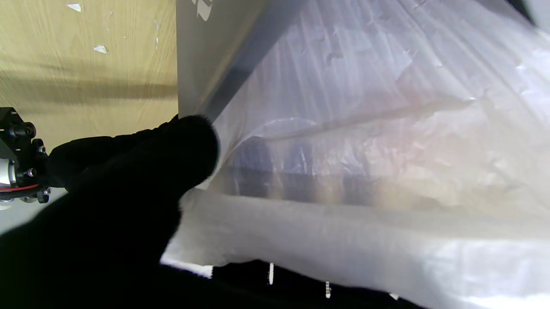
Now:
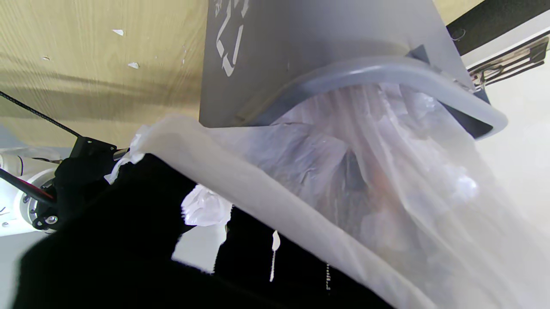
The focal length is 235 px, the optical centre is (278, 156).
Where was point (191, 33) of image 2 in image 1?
[161, 3]
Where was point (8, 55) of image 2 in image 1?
out of view
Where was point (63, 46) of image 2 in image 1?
[12, 30]
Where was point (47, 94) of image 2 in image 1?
[7, 92]
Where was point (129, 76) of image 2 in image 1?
[98, 62]
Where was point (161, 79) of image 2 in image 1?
[135, 64]
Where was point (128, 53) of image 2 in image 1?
[91, 33]
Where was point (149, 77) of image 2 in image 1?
[121, 63]
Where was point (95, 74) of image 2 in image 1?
[57, 64]
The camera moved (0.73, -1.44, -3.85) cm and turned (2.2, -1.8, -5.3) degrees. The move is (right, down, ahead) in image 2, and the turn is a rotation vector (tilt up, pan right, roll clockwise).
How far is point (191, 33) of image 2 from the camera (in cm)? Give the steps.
Match in image 1: (161, 3)
Lens distortion: small
Without the rotation = (161, 3) rotated by (-2.2, 1.8, 5.3) degrees = (186, 8)
Parallax in y = 8 − 33 = -25 px
Pixels from centre = 8 − 156 = -148 px
Depth = (focal length × move down − pixels from centre × move ahead) / parallax = (235 × (-1.44) − (-148) × (-3.85)) / (-25) = (-338.4 − 569.8) / (-25) = -908.2 / (-25) = 36.3 cm
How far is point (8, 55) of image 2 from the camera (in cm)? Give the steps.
Match in image 1: out of view, so can't triangulate
Depth by eye ≈ 35.8 cm
